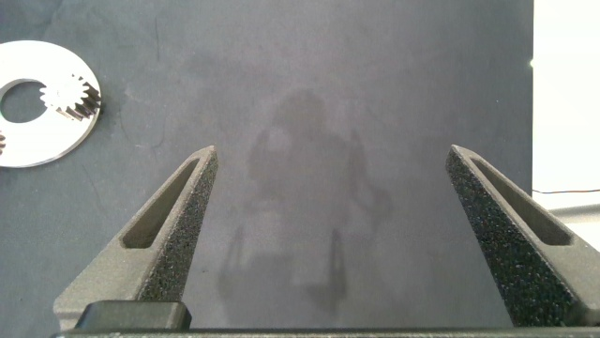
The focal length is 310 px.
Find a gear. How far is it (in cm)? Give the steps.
Pixel: (71, 97)
Opposite edges: (63, 81), (80, 120)
Apparent size = √((80 - 63)² + (120 - 81)²) = 43 px
Actual size ≈ 4.0 cm
Depth = focal length · actual size / apparent size = 310 · 4.0 / 43 = 28.8 cm
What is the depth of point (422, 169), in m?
0.363
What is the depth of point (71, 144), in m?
0.308
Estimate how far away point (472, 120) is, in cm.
38.9
